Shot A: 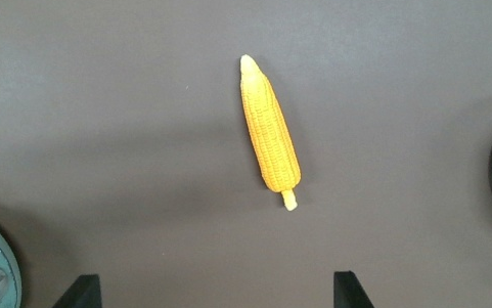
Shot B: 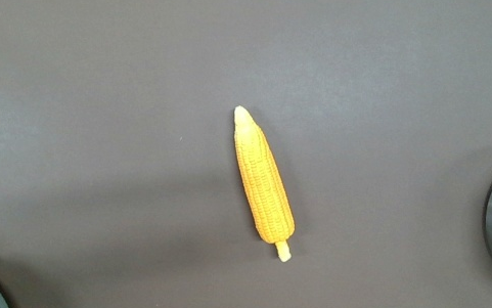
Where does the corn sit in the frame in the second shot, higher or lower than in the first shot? Lower
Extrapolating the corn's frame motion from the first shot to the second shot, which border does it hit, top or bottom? Bottom
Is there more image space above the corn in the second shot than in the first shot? Yes
